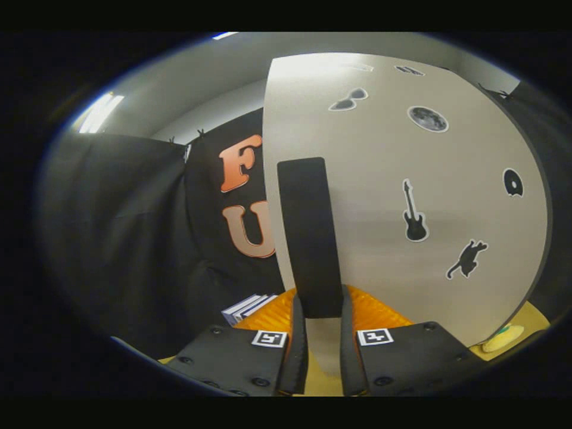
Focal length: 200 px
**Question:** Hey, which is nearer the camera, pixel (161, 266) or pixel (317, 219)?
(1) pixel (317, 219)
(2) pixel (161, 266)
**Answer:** 1

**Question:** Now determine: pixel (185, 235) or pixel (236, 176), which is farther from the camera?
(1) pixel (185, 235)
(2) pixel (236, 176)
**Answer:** 1

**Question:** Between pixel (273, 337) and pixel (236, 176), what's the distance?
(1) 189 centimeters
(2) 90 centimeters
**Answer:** 2

